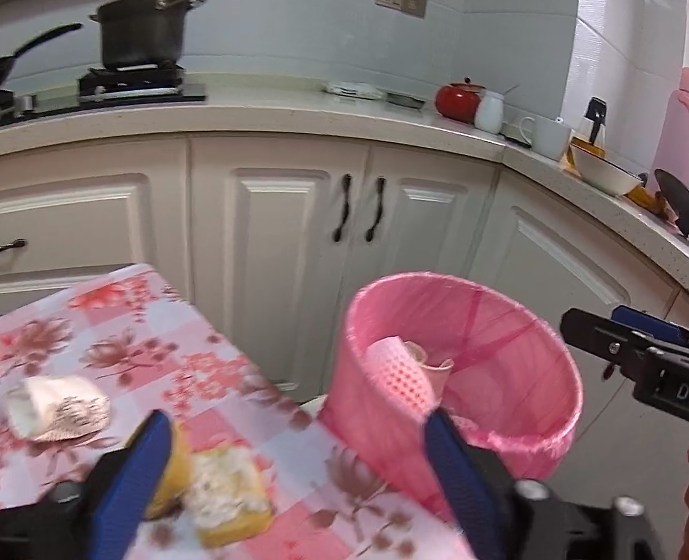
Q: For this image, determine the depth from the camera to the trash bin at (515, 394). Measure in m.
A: 0.394 m
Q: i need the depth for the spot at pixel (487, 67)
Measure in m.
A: 0.992 m
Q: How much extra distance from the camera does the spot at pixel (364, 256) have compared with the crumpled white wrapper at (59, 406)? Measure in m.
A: 0.538 m
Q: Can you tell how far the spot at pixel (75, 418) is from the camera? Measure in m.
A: 0.217 m
